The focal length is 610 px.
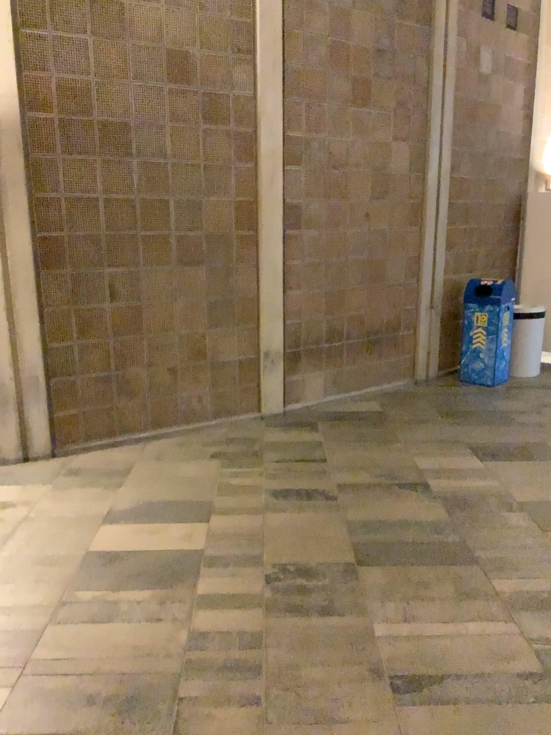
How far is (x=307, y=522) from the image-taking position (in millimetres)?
3432

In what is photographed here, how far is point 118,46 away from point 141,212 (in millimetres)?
1092

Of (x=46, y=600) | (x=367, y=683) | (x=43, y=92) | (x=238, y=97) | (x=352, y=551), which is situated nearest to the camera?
(x=367, y=683)

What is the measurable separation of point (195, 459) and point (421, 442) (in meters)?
1.69

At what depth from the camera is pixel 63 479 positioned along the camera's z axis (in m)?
4.02

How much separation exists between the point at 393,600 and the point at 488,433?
236cm

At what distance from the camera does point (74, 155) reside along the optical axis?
4129 mm

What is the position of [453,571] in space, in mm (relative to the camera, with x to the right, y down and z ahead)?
(855, 1011, 2930)

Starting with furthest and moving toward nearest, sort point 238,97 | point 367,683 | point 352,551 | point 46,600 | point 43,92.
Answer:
point 238,97, point 43,92, point 352,551, point 46,600, point 367,683

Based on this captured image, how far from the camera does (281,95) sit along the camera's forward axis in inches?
190

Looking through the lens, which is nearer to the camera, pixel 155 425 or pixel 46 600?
pixel 46 600

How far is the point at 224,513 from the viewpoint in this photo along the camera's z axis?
11.6 feet

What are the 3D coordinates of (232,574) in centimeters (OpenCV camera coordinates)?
(-20, 102, 293)

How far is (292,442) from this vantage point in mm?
4660

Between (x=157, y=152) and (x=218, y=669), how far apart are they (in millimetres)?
3442

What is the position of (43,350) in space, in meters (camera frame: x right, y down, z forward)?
(-1.60, -0.06, 4.26)

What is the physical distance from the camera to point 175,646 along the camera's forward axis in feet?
7.98

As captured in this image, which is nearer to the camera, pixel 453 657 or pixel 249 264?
pixel 453 657

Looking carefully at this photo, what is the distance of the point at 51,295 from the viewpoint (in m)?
4.23

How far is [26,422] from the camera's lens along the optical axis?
4.30 m

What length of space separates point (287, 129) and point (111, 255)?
1756mm

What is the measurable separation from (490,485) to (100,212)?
10.4 feet

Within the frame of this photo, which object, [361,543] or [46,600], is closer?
[46,600]
